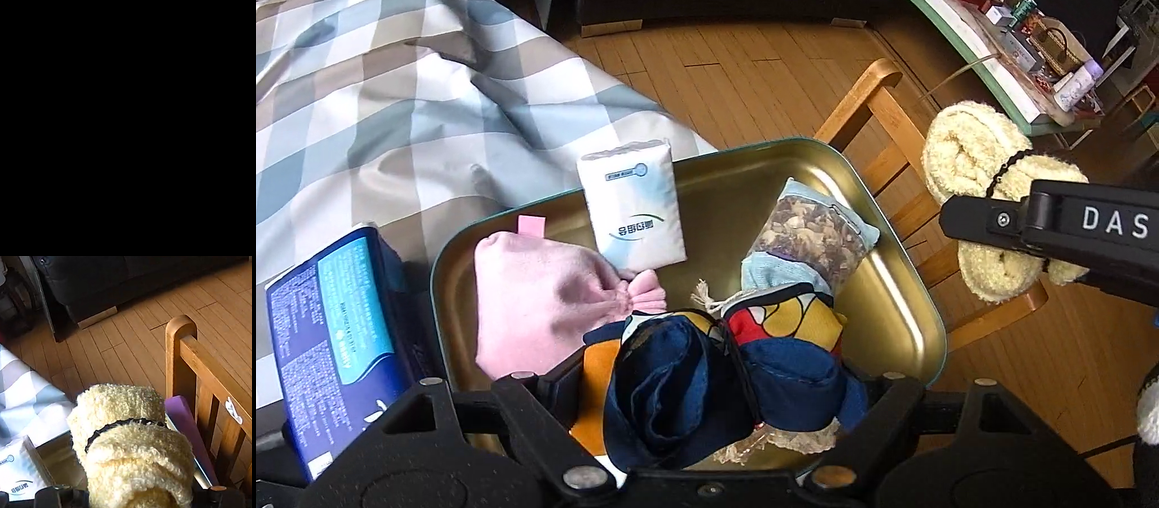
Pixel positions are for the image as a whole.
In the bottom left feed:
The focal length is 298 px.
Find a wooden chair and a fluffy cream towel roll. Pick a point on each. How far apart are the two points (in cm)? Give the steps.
Wooden chair: pixel (233, 399), depth ≈ 25.9 cm
Fluffy cream towel roll: pixel (133, 458), depth ≈ 10.5 cm
Difference across the image ≈ 8.9 cm
Depth difference = 25.9 - 10.5 = 15.4 cm
Total distance = √(difference across the image² + depth difference²) = √(8.9² + 15.4²) = 17.8 cm
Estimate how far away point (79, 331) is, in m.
1.106
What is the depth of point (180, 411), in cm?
35.2
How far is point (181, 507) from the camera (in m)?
0.101
